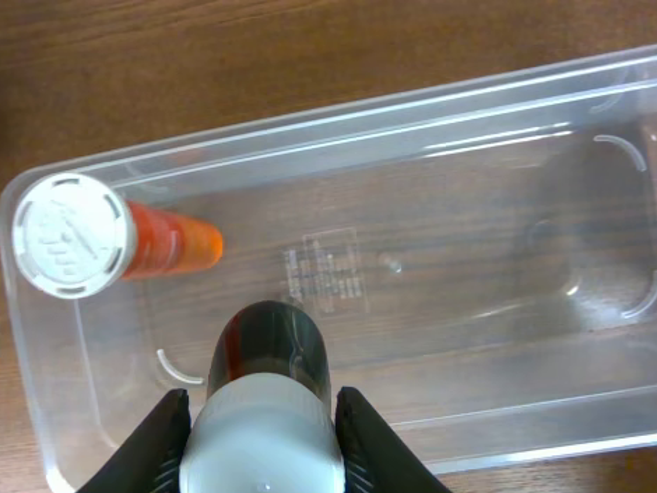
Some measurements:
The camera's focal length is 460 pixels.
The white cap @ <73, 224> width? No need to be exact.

Roughly 35 mm.

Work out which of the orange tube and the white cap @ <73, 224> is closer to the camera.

The white cap is closest.

